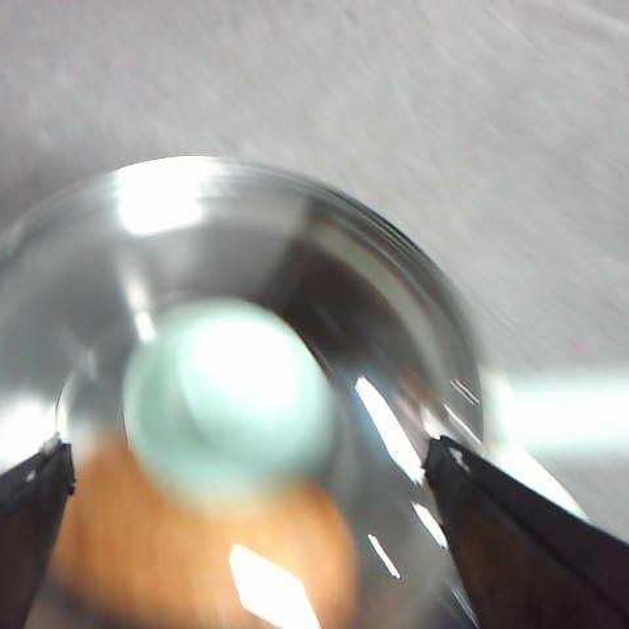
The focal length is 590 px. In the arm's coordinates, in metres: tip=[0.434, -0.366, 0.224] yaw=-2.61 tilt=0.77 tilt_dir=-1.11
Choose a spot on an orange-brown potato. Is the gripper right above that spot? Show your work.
Orange-brown potato: at (207, 544)
Where the gripper would land: (249, 472)
Error right in the picture ~ -0.009 m
Error up in the picture ~ -0.014 m
Picture right, in the arm's axes = (cos(yaw), sin(yaw)) = (cos(-2.61), sin(-2.61)) = (-0.862, -0.507)
Picture up, in the arm's axes = (-sin(yaw), cos(yaw)) = (0.507, -0.862)
Move = error right * picture right + error up * picture up = -0.009 * (-0.862, -0.507) + (-0.014) * (0.507, -0.862) = (0.001, 0.017) m
Target = tip + move = (0.434, -0.366) + (0.001, 0.017) = (0.435, -0.349) m
Length of the move = sqrt(0.001**2 + 0.017**2) = 0.017 m
Lined up (within 0.02 m)? 0.017 < 0.02, so yes
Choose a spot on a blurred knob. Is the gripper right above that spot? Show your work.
Blurred knob: at (229, 399)
Where the gripper would land: (249, 472)
Error right in the picture ~ -0.005 m
Error up in the picture ~ 0.015 m
Picture right, in the arm's axes = (cos(yaw), sin(yaw)) = (cos(-2.61), sin(-2.61)) = (-0.862, -0.507)
Picture up, in the arm's axes = (-sin(yaw), cos(yaw)) = (0.507, -0.862)
Move = error right * picture right + error up * picture up = -0.005 * (-0.862, -0.507) + 0.015 * (0.507, -0.862) = (0.012, -0.010) m
Target = tip + move = (0.434, -0.366) + (0.012, -0.010) = (0.446, -0.376) m
Length of the move = sqrt(0.012**2 + (-0.010)**2) = 0.016 m
Lined up (within 0.02 m)? 0.016 < 0.02, so yes
